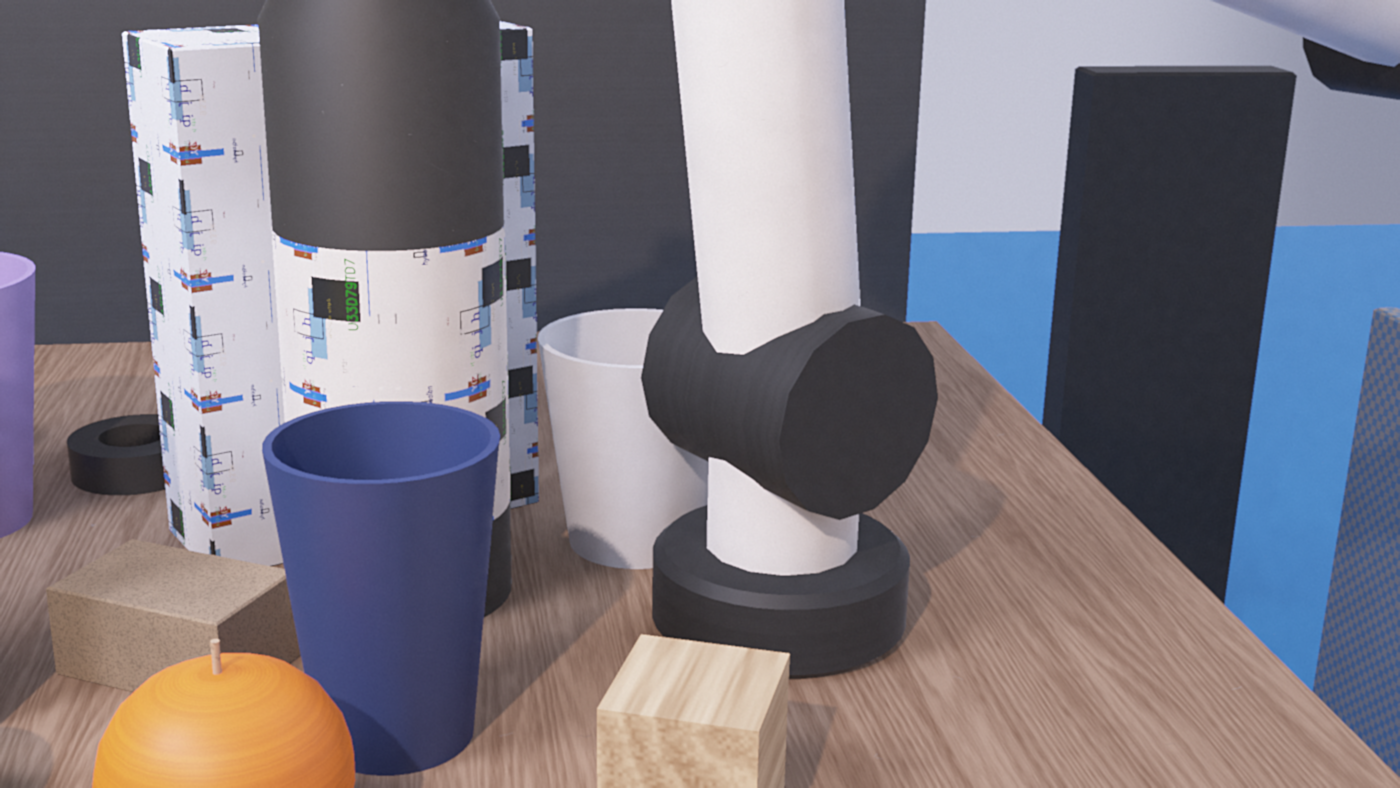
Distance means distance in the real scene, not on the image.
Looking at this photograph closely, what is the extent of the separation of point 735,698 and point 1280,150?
174.1cm

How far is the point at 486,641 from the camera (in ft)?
2.091

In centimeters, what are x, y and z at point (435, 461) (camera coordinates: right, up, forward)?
(-9.2, -2.4, 57.1)

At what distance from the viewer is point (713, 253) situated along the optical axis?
0.584 m

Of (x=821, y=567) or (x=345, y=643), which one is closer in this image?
(x=345, y=643)

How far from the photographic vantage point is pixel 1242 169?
6.689ft

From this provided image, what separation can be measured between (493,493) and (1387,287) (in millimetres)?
4797

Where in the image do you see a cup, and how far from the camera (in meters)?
(389, 568), 0.513 meters

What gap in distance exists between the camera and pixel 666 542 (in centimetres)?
64.4

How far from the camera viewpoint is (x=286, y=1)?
574 mm

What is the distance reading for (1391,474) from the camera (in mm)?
2024

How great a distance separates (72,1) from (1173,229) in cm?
142.5

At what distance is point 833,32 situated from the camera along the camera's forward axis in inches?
21.81

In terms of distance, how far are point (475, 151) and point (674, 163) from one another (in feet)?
1.736

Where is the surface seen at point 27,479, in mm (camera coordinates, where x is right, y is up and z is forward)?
(-300, -38, 729)

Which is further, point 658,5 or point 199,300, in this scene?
point 658,5

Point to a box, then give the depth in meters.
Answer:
(165,613), 0.577 meters

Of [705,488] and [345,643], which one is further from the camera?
[705,488]

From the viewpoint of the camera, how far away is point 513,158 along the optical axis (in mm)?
709
